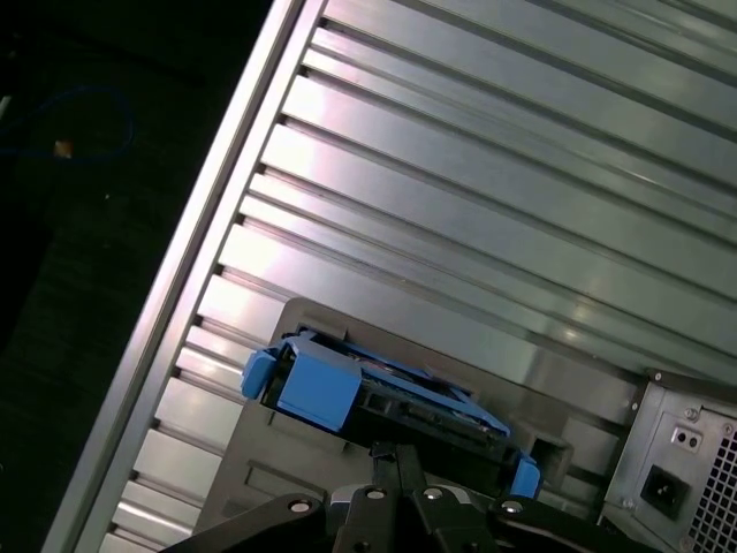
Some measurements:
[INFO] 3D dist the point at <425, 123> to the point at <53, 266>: 117.4cm.
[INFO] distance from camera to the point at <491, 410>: 32.4cm.
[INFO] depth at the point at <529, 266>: 33.5cm.
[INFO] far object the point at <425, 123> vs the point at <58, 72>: The point at <58, 72>.
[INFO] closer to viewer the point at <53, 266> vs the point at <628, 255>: The point at <628, 255>.
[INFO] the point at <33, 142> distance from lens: 115.7cm.
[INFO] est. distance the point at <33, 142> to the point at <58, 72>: 19.2cm.
